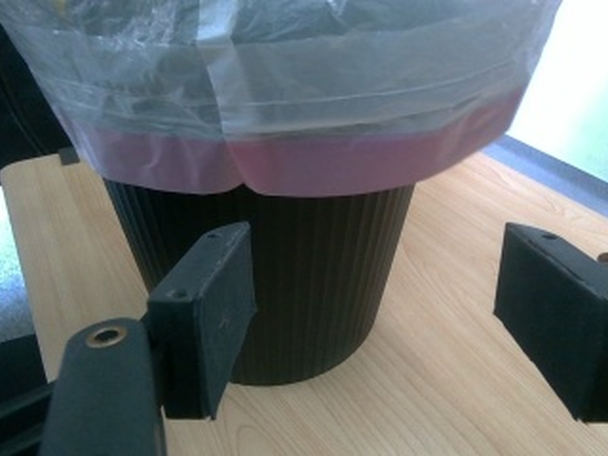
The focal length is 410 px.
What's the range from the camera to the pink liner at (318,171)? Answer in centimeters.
The depth is 13.6 cm.
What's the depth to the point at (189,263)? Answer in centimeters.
8.5 cm or so.
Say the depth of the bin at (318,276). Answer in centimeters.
It's roughly 23.3 cm from the lens.
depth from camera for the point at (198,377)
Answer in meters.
The camera is 0.074 m from the point at (198,377).
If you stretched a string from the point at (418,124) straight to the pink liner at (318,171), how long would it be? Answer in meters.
Roughly 0.035 m in a straight line.
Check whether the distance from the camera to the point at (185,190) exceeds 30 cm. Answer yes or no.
no
